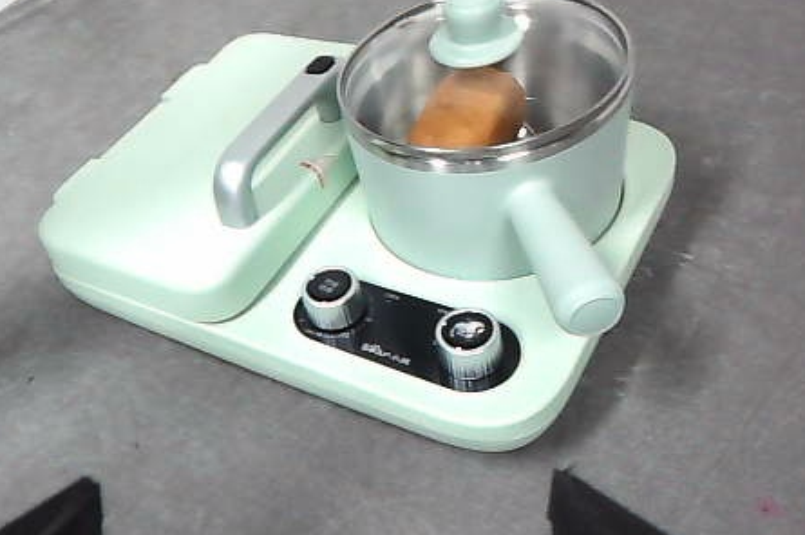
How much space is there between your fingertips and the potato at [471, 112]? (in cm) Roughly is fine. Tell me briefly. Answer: 35cm away.
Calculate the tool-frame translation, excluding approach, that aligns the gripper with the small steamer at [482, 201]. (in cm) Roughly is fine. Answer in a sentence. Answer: It's 8cm to the right and 3cm down.
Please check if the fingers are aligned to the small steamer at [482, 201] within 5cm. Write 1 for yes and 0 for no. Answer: 0
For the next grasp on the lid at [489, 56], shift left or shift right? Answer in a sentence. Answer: I'm going with right.
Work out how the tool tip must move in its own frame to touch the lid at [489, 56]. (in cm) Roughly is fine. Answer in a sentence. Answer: It's 9cm to the right, 4cm up and 34cm forward in the gripper's frame.
